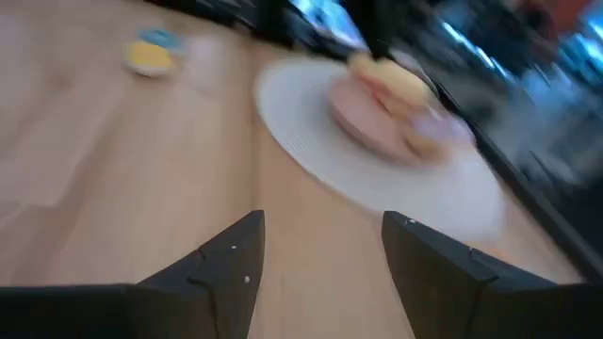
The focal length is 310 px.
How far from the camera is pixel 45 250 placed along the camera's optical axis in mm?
181

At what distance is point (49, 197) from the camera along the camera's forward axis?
0.204 metres

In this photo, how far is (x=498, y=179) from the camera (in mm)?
466

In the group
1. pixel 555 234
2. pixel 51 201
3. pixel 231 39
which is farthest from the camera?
pixel 231 39

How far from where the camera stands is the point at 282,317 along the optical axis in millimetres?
201

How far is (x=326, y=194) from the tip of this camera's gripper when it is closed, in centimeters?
19.5

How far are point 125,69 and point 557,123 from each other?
14.077 ft

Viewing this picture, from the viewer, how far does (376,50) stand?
28.4 cm

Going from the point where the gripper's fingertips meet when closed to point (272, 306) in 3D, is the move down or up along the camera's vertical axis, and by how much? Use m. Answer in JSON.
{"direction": "down", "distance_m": 0.071}

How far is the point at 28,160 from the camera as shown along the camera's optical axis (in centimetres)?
21.8

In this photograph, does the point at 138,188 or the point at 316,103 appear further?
the point at 316,103

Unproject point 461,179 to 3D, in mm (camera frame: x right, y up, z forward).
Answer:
(219, -9, 415)

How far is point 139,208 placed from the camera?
0.221m

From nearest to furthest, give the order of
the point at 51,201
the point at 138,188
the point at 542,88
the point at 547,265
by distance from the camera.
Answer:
the point at 51,201
the point at 138,188
the point at 547,265
the point at 542,88

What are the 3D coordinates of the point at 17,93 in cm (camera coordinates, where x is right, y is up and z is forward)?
(-23.9, 6.7, 25.8)

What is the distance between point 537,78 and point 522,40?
463 millimetres

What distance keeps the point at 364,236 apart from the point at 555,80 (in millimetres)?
4277

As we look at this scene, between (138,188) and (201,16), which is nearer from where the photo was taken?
(138,188)

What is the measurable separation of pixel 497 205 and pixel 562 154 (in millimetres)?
3278

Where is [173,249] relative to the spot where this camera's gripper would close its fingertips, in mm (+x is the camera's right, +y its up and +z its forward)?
(-96, -34, 99)

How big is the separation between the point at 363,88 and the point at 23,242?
392mm

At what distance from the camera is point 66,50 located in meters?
0.322

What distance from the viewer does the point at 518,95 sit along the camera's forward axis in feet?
11.890

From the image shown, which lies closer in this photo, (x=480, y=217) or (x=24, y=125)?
(x=24, y=125)

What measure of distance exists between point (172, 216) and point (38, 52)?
0.790ft

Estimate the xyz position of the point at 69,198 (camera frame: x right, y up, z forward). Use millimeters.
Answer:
(-158, -18, 208)

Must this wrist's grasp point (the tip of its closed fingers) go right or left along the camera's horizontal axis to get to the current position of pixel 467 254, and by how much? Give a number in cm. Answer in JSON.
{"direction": "right", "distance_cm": 3.0}
